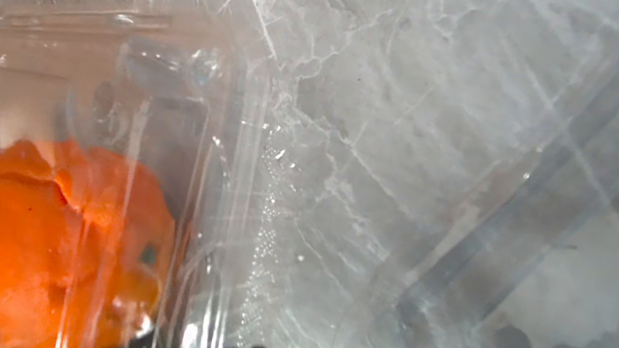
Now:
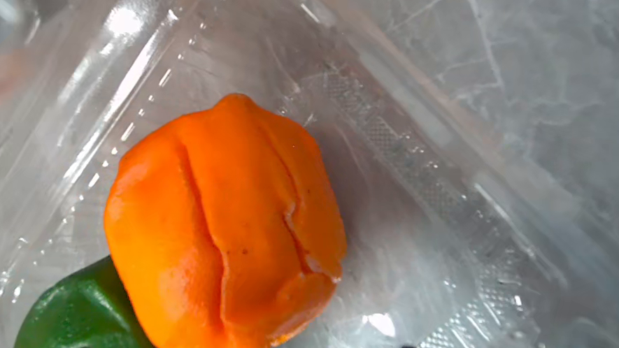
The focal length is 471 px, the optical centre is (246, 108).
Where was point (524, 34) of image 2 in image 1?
[285, 12]
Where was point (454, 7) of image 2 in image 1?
[241, 1]
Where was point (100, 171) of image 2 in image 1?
out of view
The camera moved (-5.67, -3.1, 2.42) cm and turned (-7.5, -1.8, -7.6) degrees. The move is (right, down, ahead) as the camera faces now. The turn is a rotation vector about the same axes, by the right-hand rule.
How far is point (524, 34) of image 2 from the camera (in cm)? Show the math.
In image 1: (285, 12)
Lens distortion: small
Without the rotation = (285, 12) rotated by (7.5, 1.8, 7.6) degrees = (319, -47)
Disparity in x = 319 - 524 = -205 px
Pixels from centre = 319 - 246 = 73 px
Depth = (focal length * move right - pixels from centre * move ahead) / disparity = (471 * (-5.67) - 73 * 2.42) / (-205) = (-2670.57 - 176.66) / (-205) = -2847.23 / (-205) = 13.9 cm
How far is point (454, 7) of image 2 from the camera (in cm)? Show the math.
In image 1: (241, 1)
Lens distortion: small, but non-square pixels can throw off triangulation
Depth: about 15.1 cm
